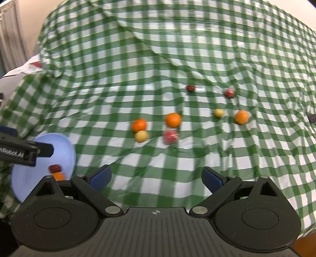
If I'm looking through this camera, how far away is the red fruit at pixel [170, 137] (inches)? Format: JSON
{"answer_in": 12.2}
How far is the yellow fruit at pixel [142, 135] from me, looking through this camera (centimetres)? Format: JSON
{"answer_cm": 32.1}
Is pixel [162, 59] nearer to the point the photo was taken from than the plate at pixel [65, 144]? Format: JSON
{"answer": false}
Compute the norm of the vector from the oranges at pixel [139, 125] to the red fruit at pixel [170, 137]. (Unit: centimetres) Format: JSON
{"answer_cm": 7.7}
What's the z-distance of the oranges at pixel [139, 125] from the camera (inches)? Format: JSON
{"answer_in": 13.2}
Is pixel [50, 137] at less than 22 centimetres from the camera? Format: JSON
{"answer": false}
